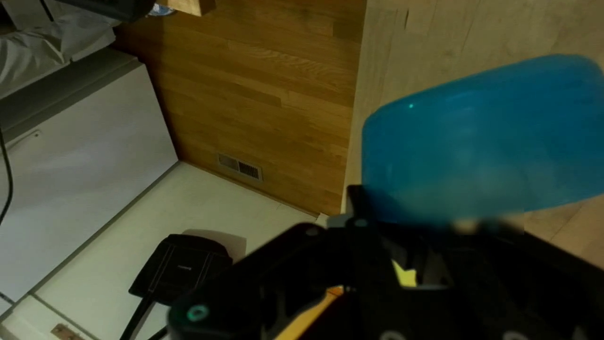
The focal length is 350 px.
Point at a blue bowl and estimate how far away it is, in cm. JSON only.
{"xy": [476, 142], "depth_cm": 11.1}
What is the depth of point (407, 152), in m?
0.124
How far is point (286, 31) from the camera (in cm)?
132.3
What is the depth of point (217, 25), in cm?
146.5
